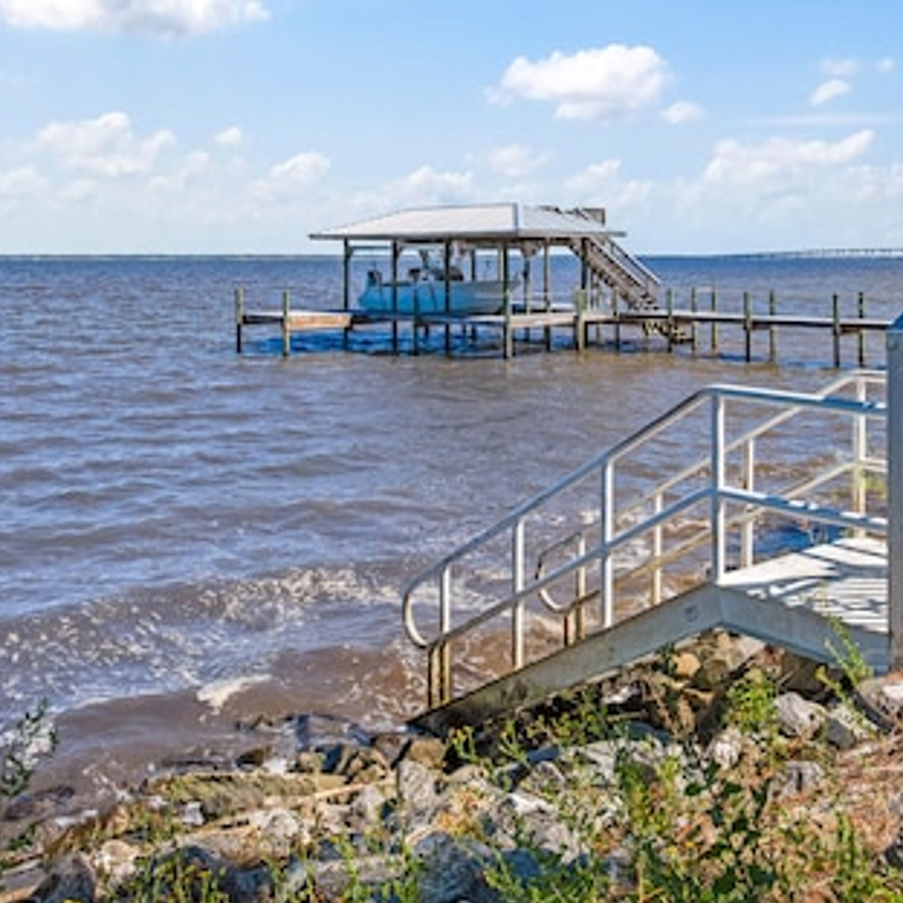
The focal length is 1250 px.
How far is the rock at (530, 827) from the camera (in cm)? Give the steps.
Edges: (485, 814), (581, 841)
Physical span ≈ 36.7 cm
Span in the image = √((581 − 485)² + (841 − 814)²) = 100 px
Depth = focal length × physical span / span in the image = 1250 × 36.7 / 100 = 458.8 cm
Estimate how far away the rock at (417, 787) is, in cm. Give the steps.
Edges: (415, 761), (415, 815)
Physical span ≈ 28.9 cm
Span in the image = 815 − 761 = 54 px
Depth = focal length × physical span / span in the image = 1250 × 28.9 / 54 = 669.0 cm
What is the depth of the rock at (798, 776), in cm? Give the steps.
Edges: (772, 780), (826, 775)
Physical span ≈ 20.2 cm
Span in the image = √((826 − 772)² + (780 − 775)²) = 54 px
Depth = focal length × physical span / span in the image = 1250 × 20.2 / 54 = 467.6 cm
